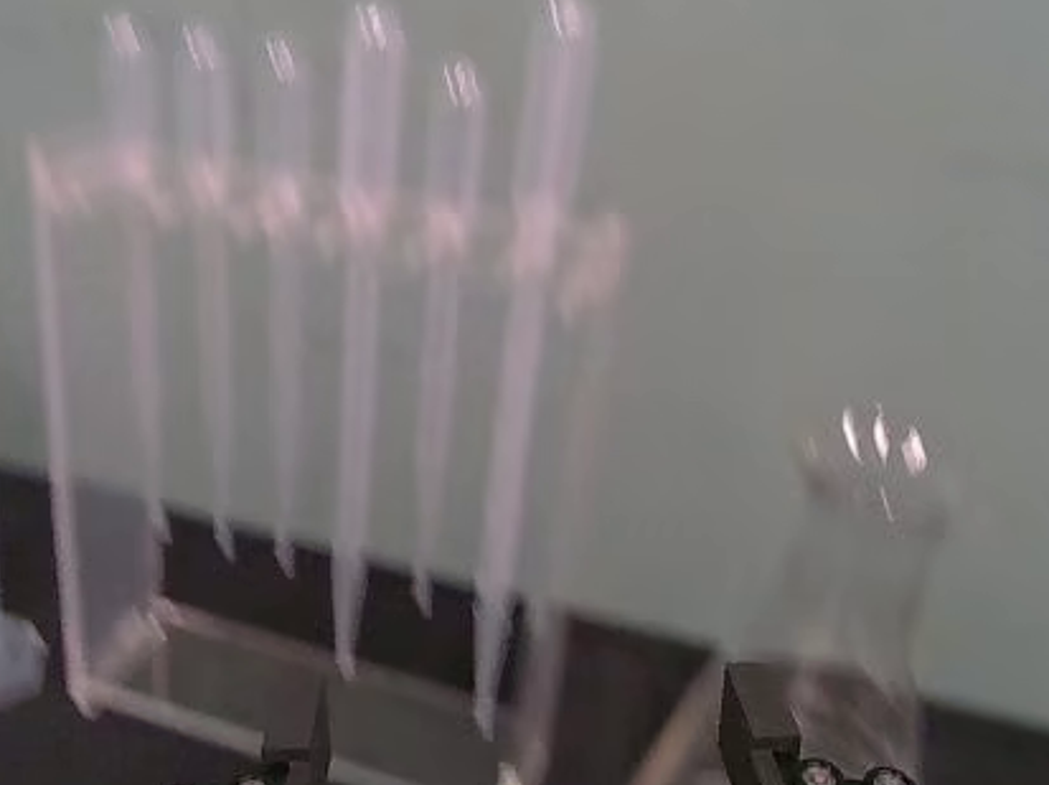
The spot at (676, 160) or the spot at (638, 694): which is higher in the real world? the spot at (676, 160)
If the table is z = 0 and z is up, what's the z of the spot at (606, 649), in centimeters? 0.0 cm
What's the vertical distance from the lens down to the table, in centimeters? 26.1 cm
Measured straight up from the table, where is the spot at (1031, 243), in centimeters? 11.7 cm
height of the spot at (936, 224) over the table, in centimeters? 11.9 cm
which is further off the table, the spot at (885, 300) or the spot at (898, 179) the spot at (898, 179)
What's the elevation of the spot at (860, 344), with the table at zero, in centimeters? 4.1 cm
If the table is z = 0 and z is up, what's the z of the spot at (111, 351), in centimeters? 12.6 cm
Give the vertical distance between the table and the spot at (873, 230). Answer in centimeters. 11.0 cm
